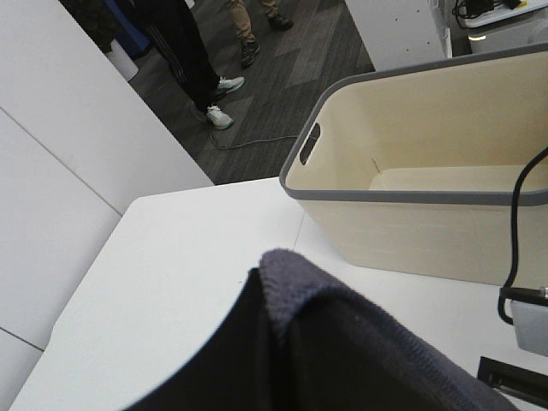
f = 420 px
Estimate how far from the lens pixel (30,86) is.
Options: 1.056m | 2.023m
1.056m
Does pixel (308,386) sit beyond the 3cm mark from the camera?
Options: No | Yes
Yes
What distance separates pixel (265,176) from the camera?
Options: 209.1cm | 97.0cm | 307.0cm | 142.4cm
209.1cm
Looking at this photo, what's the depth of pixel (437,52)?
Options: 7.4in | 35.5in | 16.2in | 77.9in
77.9in
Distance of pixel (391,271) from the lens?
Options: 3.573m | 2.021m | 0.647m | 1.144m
0.647m
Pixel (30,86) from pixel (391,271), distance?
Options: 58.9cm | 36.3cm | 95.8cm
95.8cm
